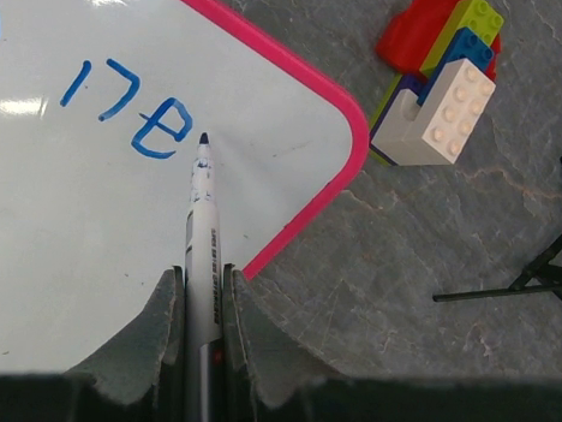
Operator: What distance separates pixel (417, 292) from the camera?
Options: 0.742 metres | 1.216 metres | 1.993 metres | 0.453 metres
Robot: 0.453 metres
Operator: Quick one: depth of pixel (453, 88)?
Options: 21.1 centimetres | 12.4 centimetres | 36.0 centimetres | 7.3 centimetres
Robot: 36.0 centimetres
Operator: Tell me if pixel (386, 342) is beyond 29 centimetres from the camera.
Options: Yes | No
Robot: Yes
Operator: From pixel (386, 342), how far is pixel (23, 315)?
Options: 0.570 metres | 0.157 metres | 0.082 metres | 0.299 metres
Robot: 0.299 metres
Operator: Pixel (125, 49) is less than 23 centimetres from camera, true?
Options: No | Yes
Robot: Yes
